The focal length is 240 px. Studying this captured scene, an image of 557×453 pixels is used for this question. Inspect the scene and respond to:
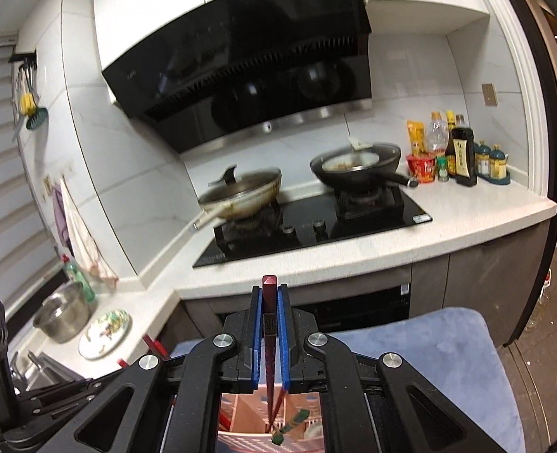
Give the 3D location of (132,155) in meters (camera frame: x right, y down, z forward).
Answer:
(-0.547, -0.275, 0.758)

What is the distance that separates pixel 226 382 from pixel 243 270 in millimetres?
609

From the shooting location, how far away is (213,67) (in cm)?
62.0

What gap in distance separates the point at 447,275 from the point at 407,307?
0.154 metres

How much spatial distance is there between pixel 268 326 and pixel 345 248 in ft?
1.720

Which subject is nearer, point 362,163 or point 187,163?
point 362,163

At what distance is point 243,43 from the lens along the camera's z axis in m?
0.564

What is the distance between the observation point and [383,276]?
572 mm

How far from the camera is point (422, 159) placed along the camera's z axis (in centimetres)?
79.6

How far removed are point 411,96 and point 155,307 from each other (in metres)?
1.280

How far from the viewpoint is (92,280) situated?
75.3cm

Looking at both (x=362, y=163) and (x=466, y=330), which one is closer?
(x=466, y=330)

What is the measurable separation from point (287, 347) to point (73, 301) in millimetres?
840

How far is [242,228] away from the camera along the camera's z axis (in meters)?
0.879

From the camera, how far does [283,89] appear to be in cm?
80.4

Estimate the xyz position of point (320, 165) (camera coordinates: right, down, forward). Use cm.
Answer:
(14.7, -21.4, 81.3)

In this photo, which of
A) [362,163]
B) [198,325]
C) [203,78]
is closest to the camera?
[203,78]

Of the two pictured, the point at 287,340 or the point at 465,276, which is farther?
the point at 465,276

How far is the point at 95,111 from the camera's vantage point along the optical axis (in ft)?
1.888

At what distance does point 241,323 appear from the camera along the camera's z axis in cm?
9.2

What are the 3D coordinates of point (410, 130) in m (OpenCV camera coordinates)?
(0.587, -0.429, 0.891)

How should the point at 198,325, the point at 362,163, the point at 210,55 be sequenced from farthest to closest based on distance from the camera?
the point at 362,163 > the point at 198,325 > the point at 210,55

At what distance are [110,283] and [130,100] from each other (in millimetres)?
673
